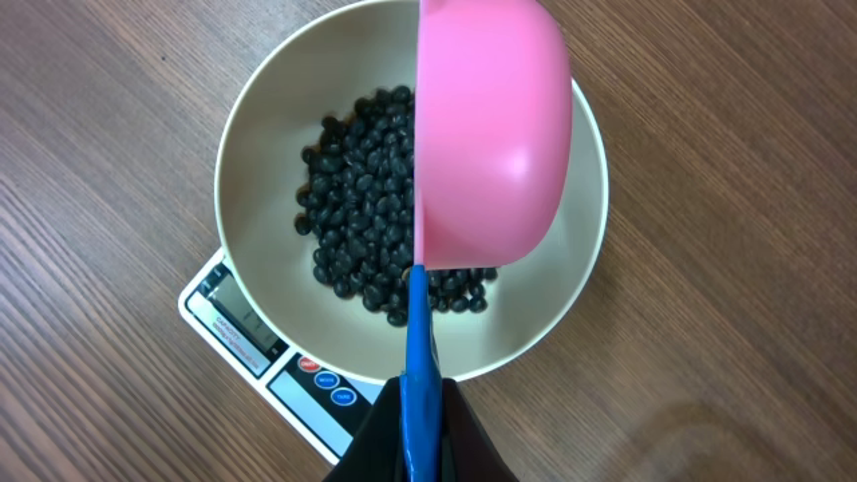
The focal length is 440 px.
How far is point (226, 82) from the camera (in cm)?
29.2
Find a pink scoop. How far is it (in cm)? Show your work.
Pixel: (492, 58)
Edges: (415, 134), (569, 134)
Apparent size = 569 - 415 = 154 px
Actual size ≈ 4.0 cm
Depth = focal length * actual size / apparent size = 440 * 4.0 / 154 = 11.4 cm
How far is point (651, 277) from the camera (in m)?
0.284
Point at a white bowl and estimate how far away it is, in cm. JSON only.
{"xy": [350, 55], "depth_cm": 21.3}
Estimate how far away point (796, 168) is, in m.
0.286
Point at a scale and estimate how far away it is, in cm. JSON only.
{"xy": [323, 400], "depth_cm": 26.4}
